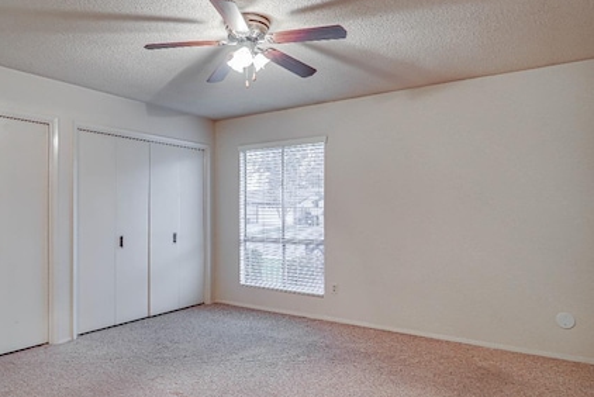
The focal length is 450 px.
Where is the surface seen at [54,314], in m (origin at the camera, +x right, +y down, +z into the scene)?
(-2.24, 1.07, 3.92)

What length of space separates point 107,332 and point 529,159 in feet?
13.8

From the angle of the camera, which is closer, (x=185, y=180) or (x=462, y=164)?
(x=462, y=164)

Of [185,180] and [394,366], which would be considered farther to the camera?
[185,180]

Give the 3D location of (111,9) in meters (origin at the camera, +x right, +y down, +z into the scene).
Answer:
(-1.12, -1.14, 2.61)

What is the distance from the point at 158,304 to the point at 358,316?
227 cm

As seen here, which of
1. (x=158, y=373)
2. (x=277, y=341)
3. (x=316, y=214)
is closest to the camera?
(x=158, y=373)

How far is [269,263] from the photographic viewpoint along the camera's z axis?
5386 mm

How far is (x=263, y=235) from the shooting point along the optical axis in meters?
5.41

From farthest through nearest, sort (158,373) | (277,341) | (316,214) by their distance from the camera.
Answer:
(316,214)
(277,341)
(158,373)

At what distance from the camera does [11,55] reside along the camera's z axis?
3.32 m

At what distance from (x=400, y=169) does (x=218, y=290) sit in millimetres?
2833

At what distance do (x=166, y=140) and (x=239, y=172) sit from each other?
3.32 ft

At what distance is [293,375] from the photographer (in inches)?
131

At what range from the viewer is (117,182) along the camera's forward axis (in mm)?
4584

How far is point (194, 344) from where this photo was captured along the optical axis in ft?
13.1

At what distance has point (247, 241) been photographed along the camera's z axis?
5.57 metres

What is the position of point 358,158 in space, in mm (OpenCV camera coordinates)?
(634, -424, 4817)

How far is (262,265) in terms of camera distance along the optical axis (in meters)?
5.44

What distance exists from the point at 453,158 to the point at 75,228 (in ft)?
11.9

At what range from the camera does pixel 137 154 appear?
481 centimetres

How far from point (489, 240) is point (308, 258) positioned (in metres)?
1.87

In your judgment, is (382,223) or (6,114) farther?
(382,223)
